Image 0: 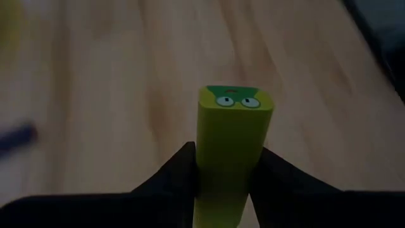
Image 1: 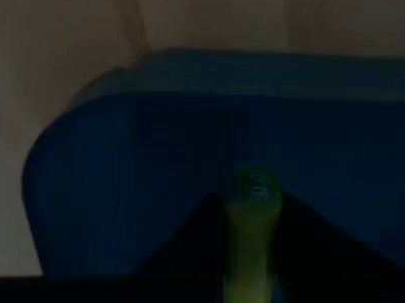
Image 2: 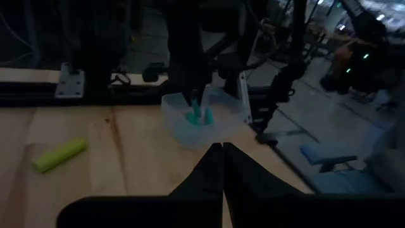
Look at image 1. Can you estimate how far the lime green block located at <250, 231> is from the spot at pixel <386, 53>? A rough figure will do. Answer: I'd say 0.09 m.
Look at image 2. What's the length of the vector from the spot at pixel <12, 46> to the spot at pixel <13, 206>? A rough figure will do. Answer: Best guess: 2.79 m.
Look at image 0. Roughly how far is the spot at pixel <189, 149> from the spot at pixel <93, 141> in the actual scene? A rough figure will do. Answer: They're about 0.22 m apart.
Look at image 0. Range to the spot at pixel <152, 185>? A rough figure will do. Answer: 0.06 m.
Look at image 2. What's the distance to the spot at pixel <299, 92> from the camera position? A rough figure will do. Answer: 3.55 m from the camera.
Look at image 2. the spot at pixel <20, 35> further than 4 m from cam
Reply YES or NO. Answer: NO
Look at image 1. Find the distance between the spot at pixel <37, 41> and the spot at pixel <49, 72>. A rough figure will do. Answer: Straight line: 0.01 m.
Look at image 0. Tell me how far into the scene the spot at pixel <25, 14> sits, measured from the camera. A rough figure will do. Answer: I'd estimate 0.35 m.
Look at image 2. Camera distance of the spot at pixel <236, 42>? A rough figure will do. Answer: It's 0.54 m away.
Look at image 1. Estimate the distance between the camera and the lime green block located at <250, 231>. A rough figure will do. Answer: Estimated at 0.08 m.
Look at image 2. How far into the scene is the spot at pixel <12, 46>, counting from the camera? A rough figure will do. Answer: Roughly 2.19 m from the viewpoint.
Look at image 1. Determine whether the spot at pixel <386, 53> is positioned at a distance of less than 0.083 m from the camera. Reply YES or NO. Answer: NO
